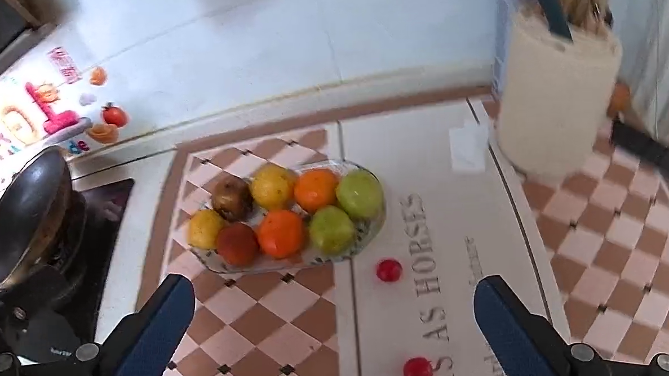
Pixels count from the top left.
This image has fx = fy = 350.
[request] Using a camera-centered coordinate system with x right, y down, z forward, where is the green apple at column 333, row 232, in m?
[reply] 0.001, 0.061, 0.403
